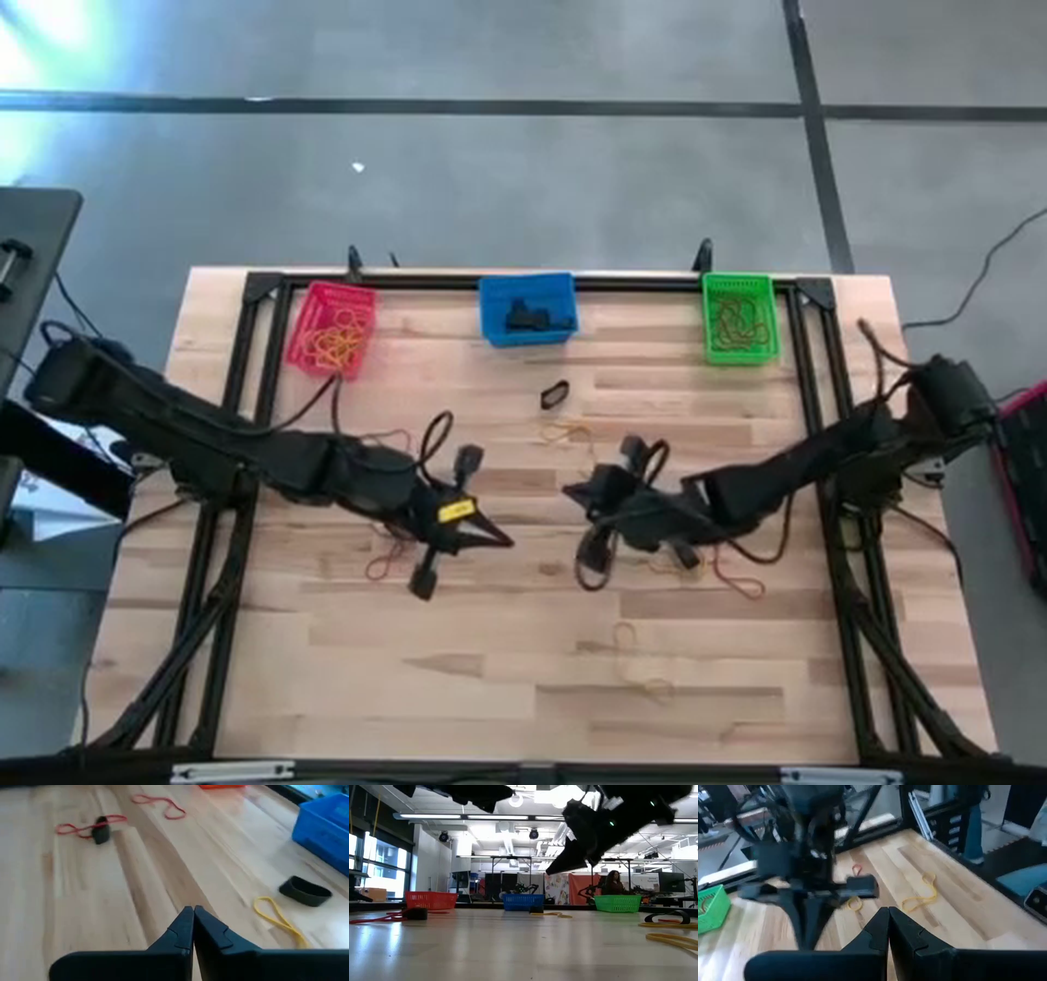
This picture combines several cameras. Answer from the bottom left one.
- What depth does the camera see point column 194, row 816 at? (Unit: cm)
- 34.5cm
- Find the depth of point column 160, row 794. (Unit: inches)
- 15.6in
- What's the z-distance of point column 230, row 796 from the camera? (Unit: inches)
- 16.1in
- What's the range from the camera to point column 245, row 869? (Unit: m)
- 0.263m
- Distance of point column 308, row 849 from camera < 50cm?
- yes
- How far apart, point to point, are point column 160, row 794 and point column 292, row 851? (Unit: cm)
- 29.2cm
